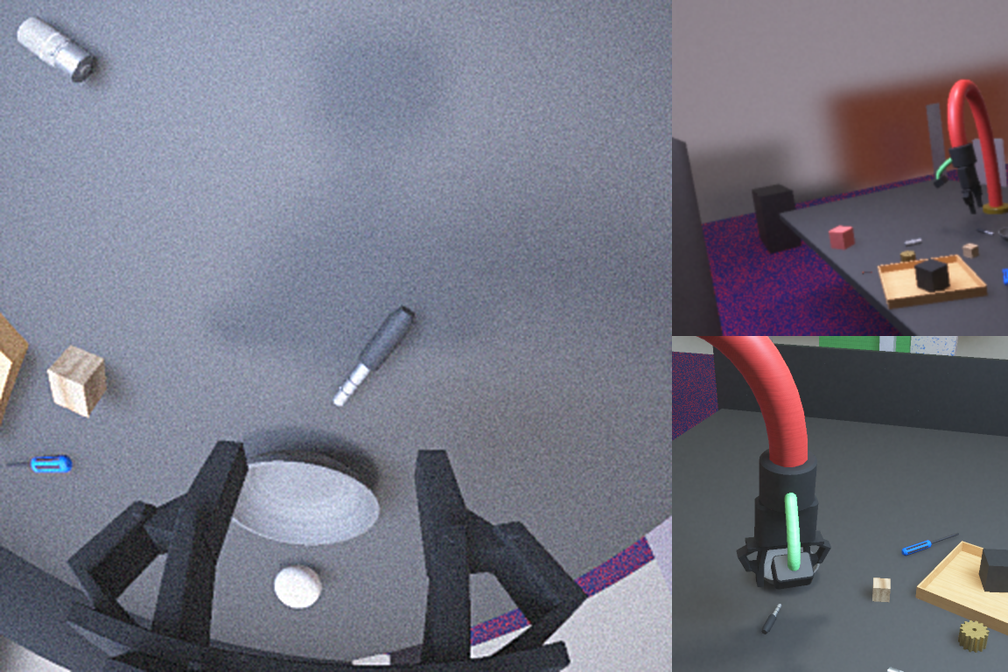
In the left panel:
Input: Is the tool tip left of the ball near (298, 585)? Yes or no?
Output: no
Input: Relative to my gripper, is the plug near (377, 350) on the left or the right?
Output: right
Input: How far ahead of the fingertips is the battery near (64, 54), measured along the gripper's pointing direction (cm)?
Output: 3.7 cm
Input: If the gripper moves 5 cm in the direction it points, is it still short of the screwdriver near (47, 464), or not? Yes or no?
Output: yes
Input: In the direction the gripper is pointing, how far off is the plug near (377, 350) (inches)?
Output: 2.5 in
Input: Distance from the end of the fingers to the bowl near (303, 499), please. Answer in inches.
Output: 6.1 in
